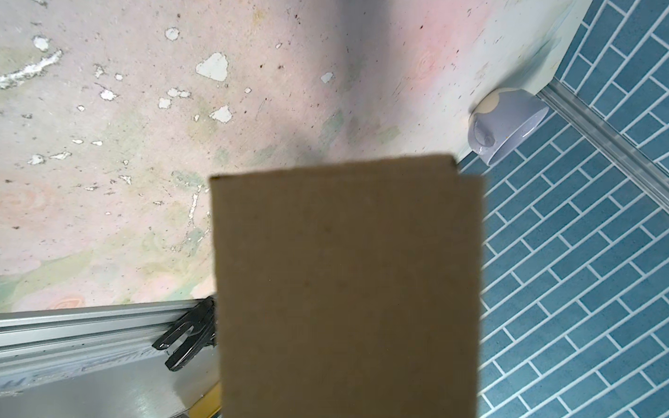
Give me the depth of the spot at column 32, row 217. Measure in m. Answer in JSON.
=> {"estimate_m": 0.206}
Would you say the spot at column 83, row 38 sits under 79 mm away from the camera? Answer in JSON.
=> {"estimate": false}
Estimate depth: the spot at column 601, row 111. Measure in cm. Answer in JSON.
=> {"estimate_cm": 70.2}
